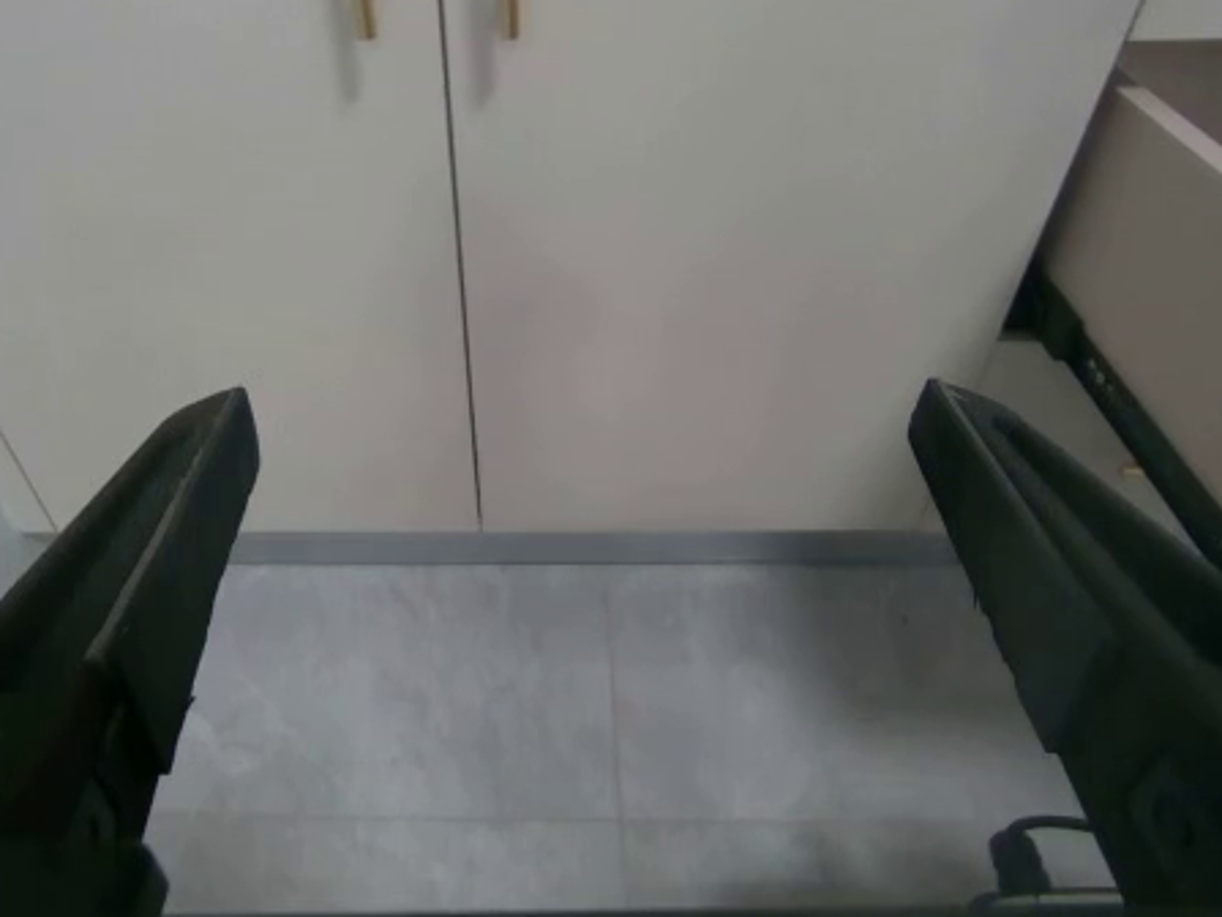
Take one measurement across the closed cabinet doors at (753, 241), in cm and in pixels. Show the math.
Actual size ≈ 40.2 cm
Endpoints: (462, 241), (1035, 241)
Size in the image = 1035 − 462 = 573 px
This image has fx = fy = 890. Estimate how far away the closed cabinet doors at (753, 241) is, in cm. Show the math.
Distance from the camera = focal length × actual size / size in the image = 890 × 40.2 / 573 = 62.4 cm
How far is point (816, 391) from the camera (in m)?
0.725
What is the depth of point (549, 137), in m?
0.567
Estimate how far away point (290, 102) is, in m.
0.548
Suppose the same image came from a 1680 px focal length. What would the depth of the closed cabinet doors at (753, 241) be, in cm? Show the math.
Distance from the camera = focal length × actual size / size in the image = 1680 × 40.2 / 573 = 117.9 cm
